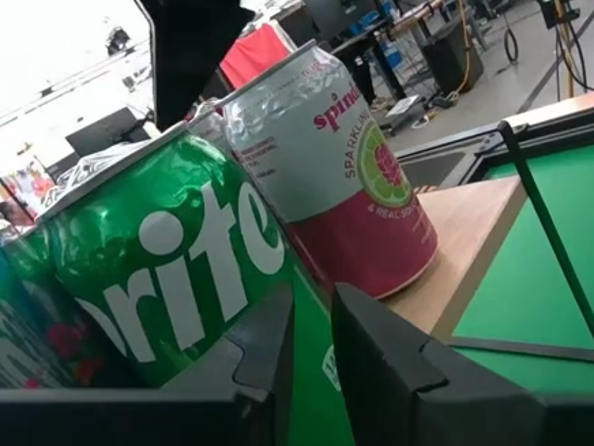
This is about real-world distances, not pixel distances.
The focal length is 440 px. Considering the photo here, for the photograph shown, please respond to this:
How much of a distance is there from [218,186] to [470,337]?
1.063ft

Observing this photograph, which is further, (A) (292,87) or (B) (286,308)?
(A) (292,87)

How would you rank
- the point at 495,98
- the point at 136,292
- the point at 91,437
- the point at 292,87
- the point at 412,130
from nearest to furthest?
the point at 91,437 → the point at 136,292 → the point at 292,87 → the point at 495,98 → the point at 412,130

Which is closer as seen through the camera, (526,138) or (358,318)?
(358,318)

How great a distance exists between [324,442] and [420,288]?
3.80 inches

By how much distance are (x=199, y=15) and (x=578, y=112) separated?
0.57 m

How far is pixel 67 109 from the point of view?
157.27 inches

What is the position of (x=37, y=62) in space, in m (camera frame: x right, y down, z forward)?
(-2.337, -1.447, 3.810)

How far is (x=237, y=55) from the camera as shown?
5186 millimetres

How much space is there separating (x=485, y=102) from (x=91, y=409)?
3889 millimetres

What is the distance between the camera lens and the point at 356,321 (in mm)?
83

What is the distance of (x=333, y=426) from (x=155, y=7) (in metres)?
0.19

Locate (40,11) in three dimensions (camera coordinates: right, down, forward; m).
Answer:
(-2.322, -1.909, 3.822)

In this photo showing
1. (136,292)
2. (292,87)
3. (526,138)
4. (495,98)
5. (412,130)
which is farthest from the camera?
(412,130)

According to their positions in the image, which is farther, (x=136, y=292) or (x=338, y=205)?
(x=338, y=205)

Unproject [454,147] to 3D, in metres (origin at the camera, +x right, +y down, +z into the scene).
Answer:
(0.258, -0.124, 0.741)

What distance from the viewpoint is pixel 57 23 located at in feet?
12.87

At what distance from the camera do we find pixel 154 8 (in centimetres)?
20.0

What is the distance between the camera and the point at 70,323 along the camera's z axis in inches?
4.86

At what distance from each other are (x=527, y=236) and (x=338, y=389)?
0.38 m

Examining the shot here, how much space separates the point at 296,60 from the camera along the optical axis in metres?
0.19

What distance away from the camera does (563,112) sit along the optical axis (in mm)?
639

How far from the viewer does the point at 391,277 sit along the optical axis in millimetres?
210
